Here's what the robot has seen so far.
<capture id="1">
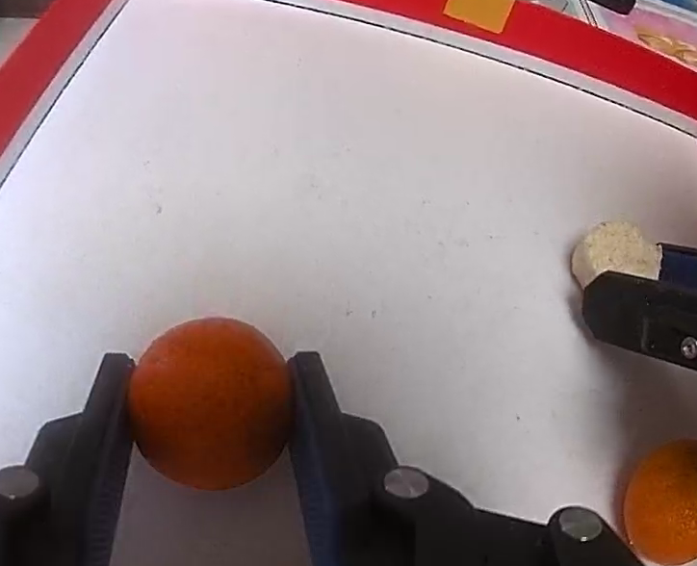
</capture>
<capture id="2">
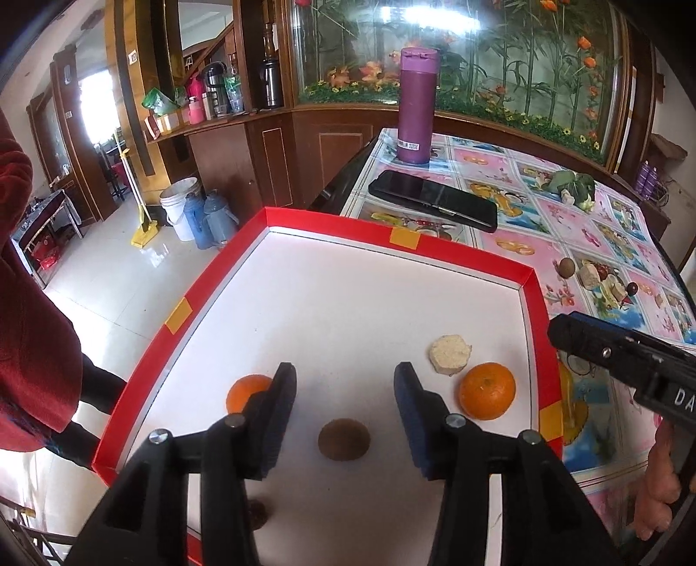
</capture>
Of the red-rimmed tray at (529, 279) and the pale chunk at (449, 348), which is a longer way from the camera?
red-rimmed tray
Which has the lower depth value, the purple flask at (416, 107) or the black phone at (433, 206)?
black phone
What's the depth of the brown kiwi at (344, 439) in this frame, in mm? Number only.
122
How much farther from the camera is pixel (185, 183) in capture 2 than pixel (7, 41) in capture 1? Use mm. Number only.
192
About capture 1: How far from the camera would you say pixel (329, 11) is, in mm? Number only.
212
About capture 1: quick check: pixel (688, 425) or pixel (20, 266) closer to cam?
pixel (20, 266)
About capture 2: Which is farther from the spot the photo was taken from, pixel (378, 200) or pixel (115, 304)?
pixel (115, 304)
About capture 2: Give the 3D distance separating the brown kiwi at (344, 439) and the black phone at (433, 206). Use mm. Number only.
277
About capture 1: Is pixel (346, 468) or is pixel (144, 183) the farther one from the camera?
pixel (144, 183)
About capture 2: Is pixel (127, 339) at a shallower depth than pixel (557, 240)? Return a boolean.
false
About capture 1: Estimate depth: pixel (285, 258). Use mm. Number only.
154
